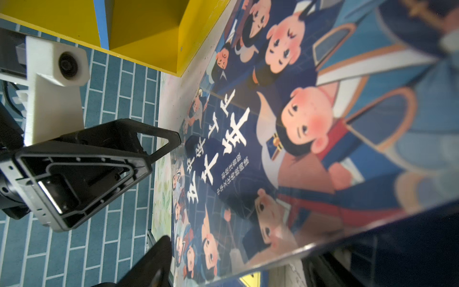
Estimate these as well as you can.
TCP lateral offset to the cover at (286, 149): 2.3 cm to the right.
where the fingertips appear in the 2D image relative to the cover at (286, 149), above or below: Below.
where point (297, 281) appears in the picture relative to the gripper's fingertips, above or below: Below.
